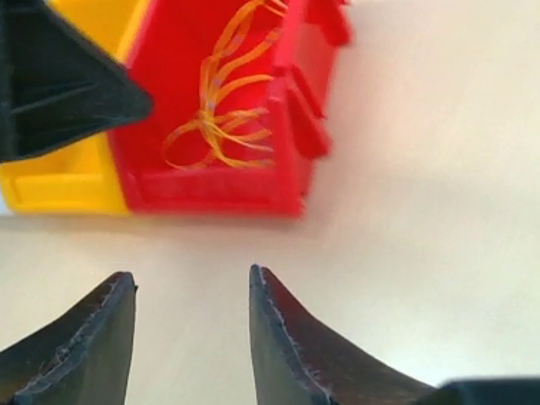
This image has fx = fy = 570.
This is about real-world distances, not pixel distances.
| Euclidean distance pixel (417, 246) to pixel (459, 318) | 4 cm |
| nearest to cam (pixel (417, 246)|pixel (489, 358)) | Pixel (489, 358) |
| camera-to-red bin near (302, 35) distance | 32 cm |
| farther-by pixel (168, 213) vs pixel (146, 402) | 7 cm |
| foreground pick, pixel (459, 318) vs pixel (377, 178) | Pixel (459, 318) |
| pixel (184, 79) observed depth | 39 cm |
| pixel (489, 358)–the red bin near (302, 35) distance | 19 cm |
